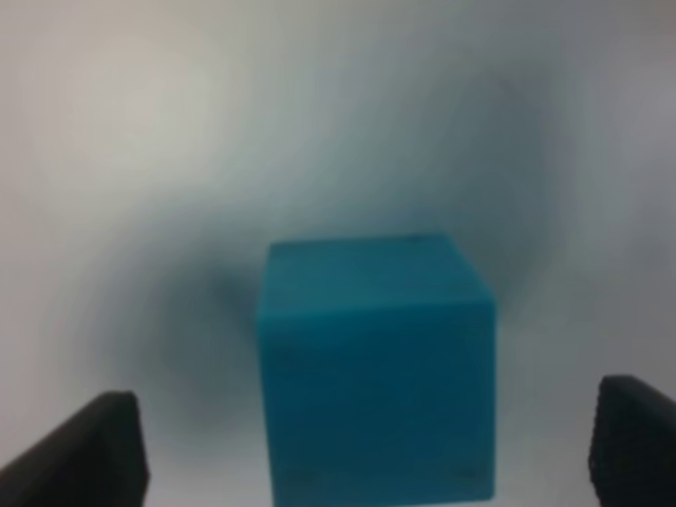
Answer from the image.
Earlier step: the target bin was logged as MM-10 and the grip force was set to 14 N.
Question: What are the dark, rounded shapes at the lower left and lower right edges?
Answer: They look like the gripper's two fingertips.

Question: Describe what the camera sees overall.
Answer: A plain teal-blue block sits on a smooth, pale grey surface with soft shadows around it. Two dark, blurry gripper fingertips show at the lower left and lower right edges. The picture is slightly out of focus.

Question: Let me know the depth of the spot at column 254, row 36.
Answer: Roughly 12.9 cm.

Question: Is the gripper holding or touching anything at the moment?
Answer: No, its fingers are apart and there is a gap on both sides between them and the nearest object.

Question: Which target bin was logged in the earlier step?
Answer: MM-10

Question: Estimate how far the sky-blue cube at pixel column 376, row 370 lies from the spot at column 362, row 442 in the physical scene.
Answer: Roughly 1.4 cm.

